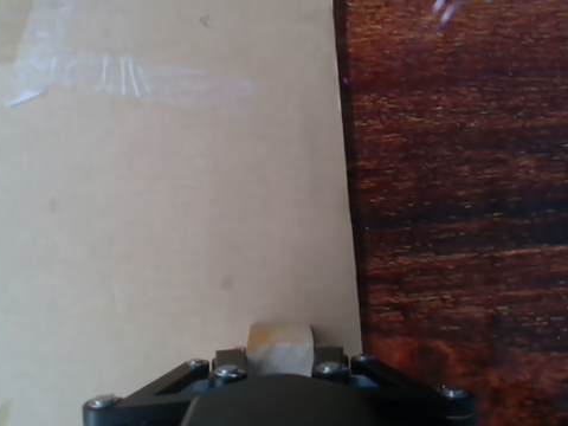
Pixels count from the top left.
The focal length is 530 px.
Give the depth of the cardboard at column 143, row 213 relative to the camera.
Depth: 27 centimeters.

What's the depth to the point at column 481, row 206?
Looks like 27 centimeters.

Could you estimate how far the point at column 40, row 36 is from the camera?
Roughly 26 centimeters from the viewpoint.

